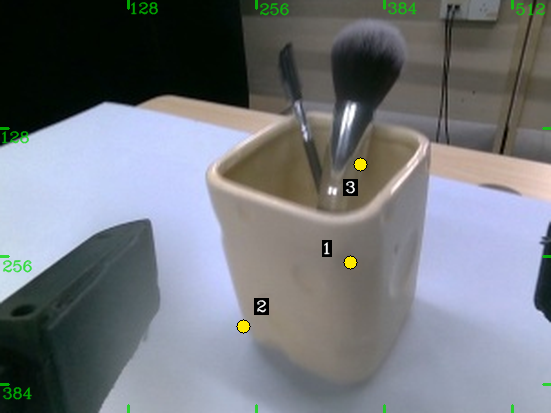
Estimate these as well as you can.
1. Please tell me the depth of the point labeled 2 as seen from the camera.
Around 0.238 metres.
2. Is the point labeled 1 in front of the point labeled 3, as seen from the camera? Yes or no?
yes
